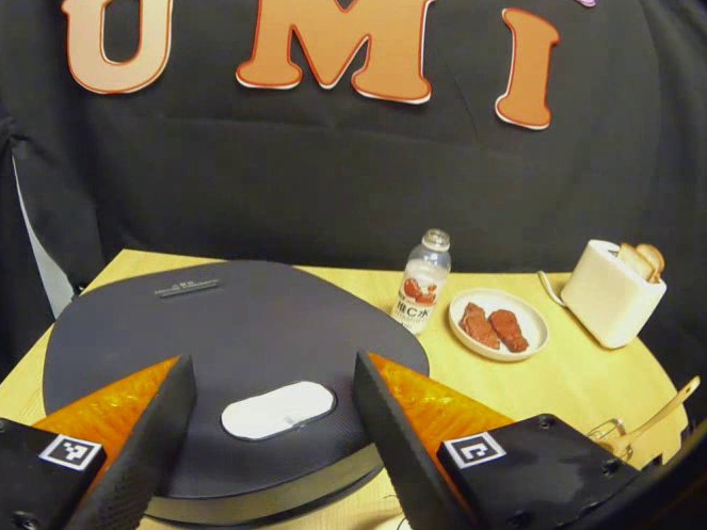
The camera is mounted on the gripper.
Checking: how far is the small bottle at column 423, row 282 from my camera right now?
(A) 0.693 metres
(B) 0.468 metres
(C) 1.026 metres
(B) 0.468 metres

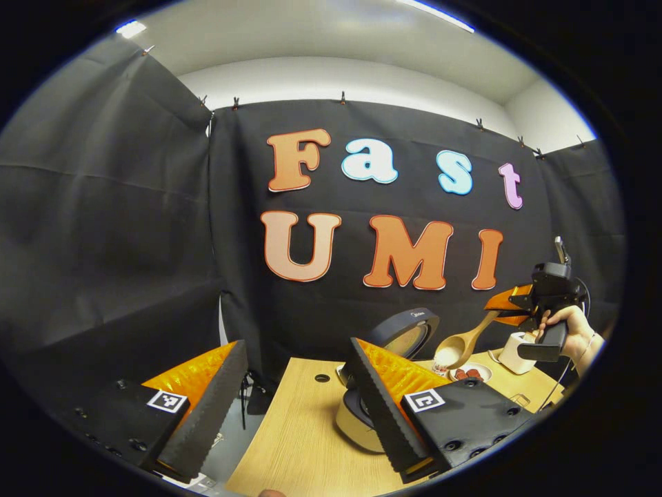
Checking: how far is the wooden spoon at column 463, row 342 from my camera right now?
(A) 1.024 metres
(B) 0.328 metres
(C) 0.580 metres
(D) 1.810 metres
(B) 0.328 metres

